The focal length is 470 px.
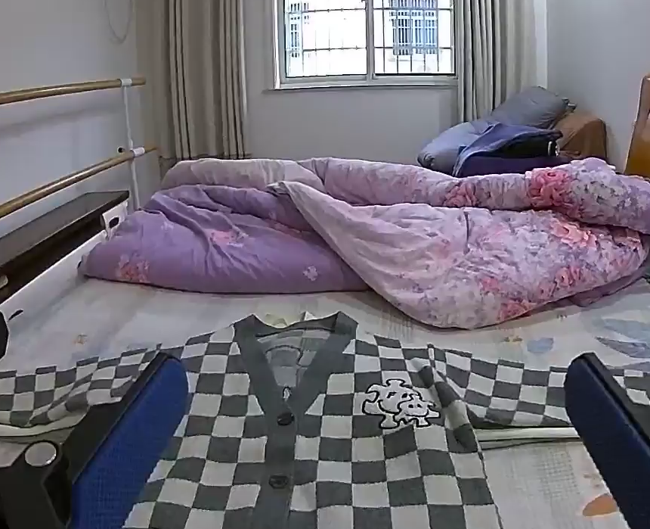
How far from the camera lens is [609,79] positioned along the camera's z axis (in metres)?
2.062

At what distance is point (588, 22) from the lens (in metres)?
2.204

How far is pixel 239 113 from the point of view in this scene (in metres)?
3.303

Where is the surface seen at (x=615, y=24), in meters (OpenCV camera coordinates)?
(1.529, -1.265, 1.872)

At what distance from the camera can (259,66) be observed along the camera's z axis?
3264 millimetres

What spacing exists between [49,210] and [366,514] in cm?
254.7

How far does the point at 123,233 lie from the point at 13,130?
136.7 centimetres

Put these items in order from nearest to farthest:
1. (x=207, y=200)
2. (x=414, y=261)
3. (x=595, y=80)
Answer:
(x=414, y=261) → (x=207, y=200) → (x=595, y=80)

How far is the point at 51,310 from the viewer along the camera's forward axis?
1.041m

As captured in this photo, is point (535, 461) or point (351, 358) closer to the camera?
point (535, 461)

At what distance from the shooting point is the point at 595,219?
38.84 inches

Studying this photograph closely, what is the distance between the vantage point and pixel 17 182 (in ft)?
6.729

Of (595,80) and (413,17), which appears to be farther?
(413,17)

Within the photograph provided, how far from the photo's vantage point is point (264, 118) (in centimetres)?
340.1

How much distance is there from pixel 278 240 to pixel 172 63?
104.29 inches

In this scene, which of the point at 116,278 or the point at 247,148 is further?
the point at 247,148

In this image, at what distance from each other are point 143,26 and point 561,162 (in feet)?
10.410

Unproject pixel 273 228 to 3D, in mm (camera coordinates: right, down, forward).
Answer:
(-147, -101, 1305)

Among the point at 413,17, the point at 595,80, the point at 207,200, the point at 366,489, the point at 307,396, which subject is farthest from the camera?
the point at 413,17

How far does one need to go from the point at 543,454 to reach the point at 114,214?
2550mm

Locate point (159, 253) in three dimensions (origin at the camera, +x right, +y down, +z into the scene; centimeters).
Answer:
(-44.9, -2.3, 120.1)

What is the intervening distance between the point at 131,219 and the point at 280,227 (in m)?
0.490

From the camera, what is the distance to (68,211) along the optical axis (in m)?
2.310
